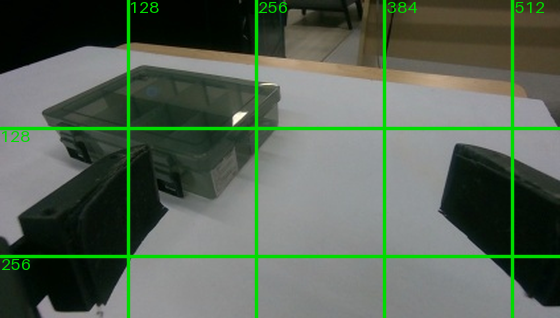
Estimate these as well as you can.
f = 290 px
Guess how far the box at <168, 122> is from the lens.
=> 29.5 centimetres
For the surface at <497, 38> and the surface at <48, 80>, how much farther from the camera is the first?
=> 75.7 centimetres
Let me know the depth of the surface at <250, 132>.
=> 25.6 centimetres
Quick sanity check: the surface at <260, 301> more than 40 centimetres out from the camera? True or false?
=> false
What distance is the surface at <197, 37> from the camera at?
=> 138.8 centimetres
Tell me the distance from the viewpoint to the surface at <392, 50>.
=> 145.7 centimetres
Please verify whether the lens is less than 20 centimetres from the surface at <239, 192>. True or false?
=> false
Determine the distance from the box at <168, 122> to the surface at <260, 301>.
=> 20.3 centimetres
